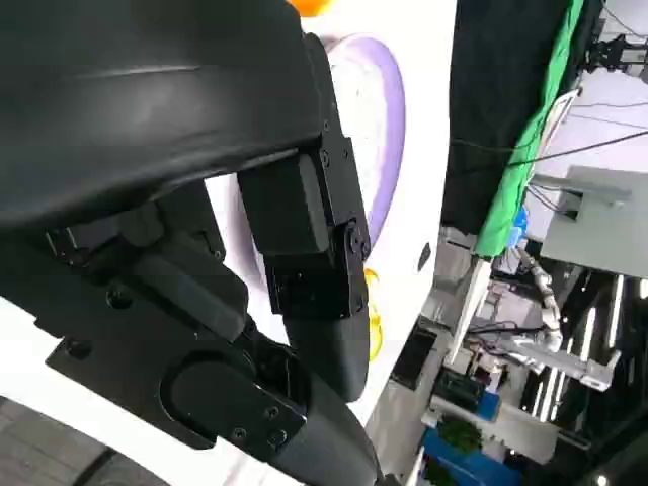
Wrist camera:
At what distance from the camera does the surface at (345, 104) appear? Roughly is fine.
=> ~30 centimeters
